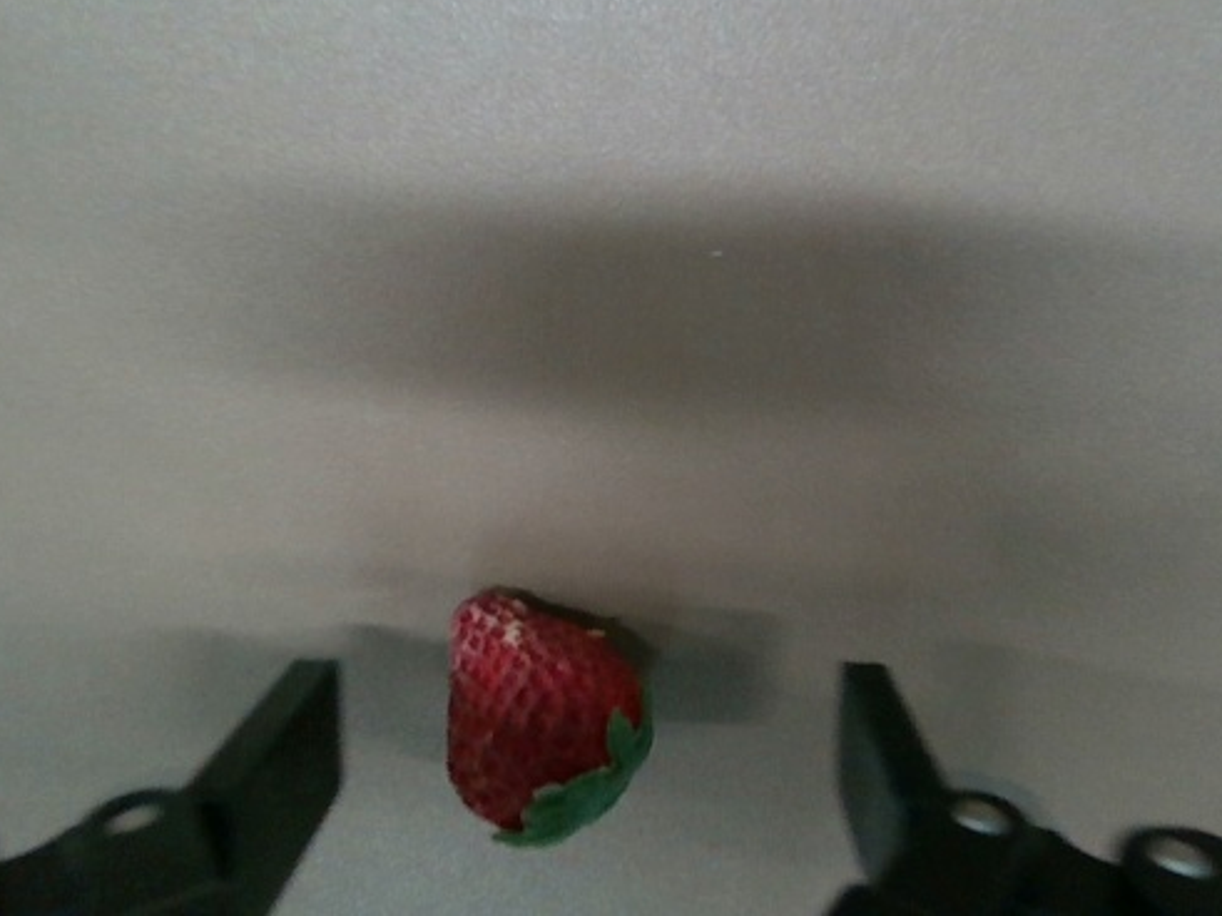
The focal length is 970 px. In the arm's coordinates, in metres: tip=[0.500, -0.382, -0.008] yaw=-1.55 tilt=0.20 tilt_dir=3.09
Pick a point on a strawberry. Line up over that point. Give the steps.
Strawberry: at (551, 730)
Spot straight below the gripper: (589, 694)
Gap right in the picture: about -0.004 m
Gap up in the picture: about 0.011 m, ignoring height (the point only appears below the landing spot because of the viewpoint)
Picture right, in the arm's axes = (cos(yaw), sin(yaw)) = (cos(-1.55), sin(-1.55)) = (0.021, -1.000)
Picture up, in the arm's axes = (-sin(yaw), cos(yaw)) = (1.000, 0.021)
Move = gap right * picture right + gap up * picture up = -0.004 * (0.021, -1.000) + 0.011 * (1.000, 0.021) = (0.011, 0.004) m
New position = tip + move = (0.500, -0.382) + (0.011, 0.004) = (0.511, -0.378) m
Length of the move = sqrt(0.011^2 + 0.004^2) = 0.012 m
Lined up to begin with (within 0.02 m)? 0.012 < 0.02, so yes
